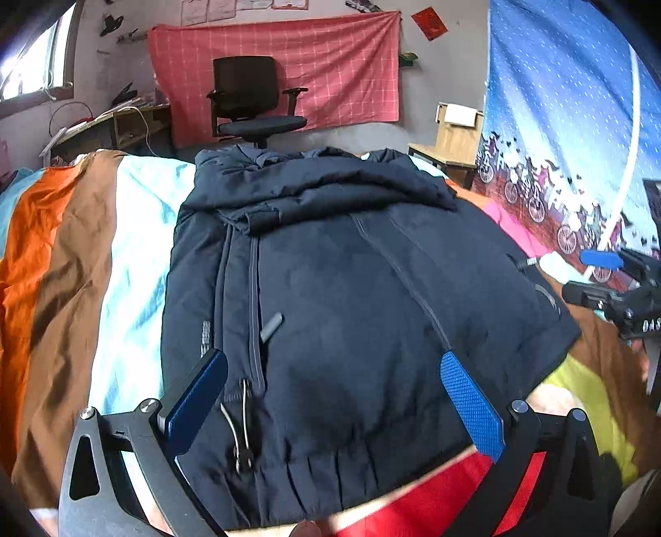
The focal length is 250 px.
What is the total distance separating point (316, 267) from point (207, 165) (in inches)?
11.65

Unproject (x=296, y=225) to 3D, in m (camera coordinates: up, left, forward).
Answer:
(0.066, 0.044, 0.302)

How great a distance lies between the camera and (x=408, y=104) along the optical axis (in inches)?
70.15

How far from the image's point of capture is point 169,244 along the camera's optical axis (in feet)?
0.981

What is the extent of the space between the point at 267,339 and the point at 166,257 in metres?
0.211

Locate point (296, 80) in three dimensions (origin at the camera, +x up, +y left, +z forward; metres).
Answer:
(1.436, 0.261, 1.405)

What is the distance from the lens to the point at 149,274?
27.5 cm

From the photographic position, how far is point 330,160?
35.2 centimetres

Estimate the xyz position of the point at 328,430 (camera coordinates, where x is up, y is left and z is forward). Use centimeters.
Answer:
(-9.6, 0.3, 14.1)

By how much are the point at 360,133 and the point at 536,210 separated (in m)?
1.573

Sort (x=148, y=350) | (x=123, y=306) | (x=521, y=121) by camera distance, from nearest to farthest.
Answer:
(x=148, y=350) < (x=123, y=306) < (x=521, y=121)

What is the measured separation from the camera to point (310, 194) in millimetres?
311

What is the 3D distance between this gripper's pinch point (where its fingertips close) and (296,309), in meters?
0.081

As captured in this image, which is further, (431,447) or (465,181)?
(465,181)

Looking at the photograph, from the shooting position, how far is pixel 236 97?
3.979 feet

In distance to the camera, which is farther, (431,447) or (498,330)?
(498,330)

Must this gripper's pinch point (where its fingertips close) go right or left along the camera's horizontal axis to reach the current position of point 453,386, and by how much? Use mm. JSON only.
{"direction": "right", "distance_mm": 51}

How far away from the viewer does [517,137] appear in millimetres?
739

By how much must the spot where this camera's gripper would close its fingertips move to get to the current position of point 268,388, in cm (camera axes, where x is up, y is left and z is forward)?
(-4.2, 4.5, 3.2)

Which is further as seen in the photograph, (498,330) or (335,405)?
(498,330)

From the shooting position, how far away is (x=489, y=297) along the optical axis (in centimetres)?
22.6

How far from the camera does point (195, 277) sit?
0.234 m

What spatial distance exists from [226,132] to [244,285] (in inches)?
50.04

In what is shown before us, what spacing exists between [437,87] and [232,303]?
2568 millimetres

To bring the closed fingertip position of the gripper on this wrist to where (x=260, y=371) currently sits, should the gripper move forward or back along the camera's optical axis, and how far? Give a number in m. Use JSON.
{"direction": "forward", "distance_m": 0.040}

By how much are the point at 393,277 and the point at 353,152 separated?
6.679 feet

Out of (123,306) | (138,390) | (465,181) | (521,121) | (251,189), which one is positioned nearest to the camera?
(138,390)
